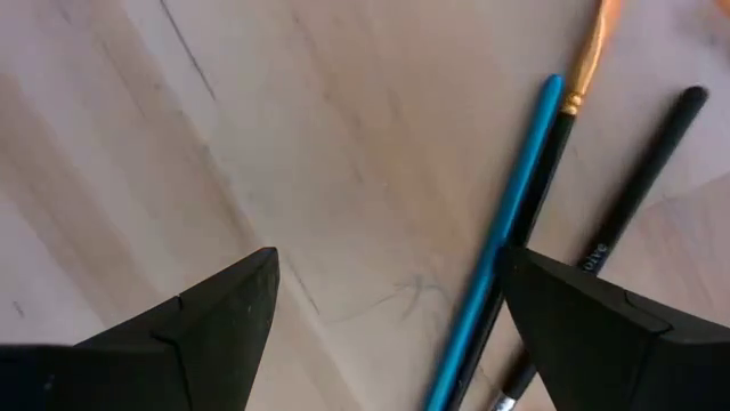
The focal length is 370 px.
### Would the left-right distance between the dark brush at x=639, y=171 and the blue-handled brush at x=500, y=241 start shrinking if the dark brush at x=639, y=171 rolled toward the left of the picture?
Yes

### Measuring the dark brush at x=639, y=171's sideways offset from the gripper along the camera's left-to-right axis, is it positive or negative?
Positive

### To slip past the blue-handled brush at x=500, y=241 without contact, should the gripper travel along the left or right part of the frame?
Left

